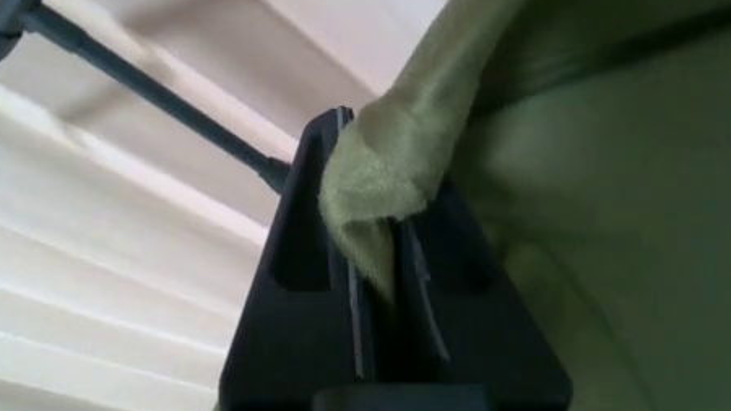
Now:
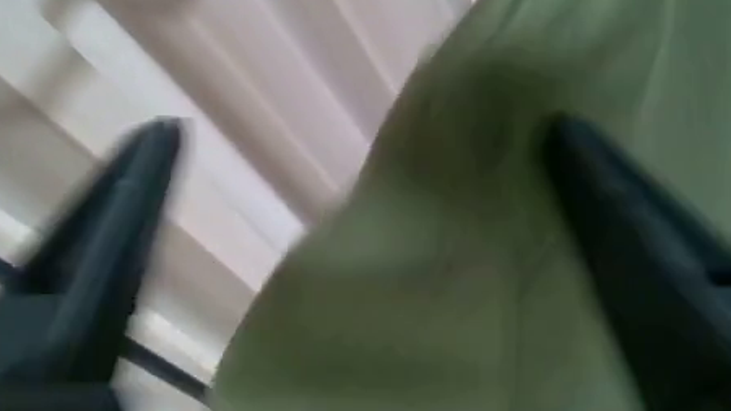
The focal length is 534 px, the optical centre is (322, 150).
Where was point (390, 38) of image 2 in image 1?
out of view
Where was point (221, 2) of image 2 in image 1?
out of view
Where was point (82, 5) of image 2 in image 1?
out of view
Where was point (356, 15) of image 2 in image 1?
out of view
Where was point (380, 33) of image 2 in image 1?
out of view
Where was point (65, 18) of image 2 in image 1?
out of view
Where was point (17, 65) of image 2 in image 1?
out of view
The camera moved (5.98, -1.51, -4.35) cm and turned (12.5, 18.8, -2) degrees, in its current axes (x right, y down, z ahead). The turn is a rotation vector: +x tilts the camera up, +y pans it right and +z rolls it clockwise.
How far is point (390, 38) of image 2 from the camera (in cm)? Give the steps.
In image 1: out of view, so can't triangulate
Depth by eye ≈ 72.7 cm
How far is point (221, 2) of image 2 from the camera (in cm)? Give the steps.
In image 1: out of view, so can't triangulate
Depth by eye ≈ 62.4 cm
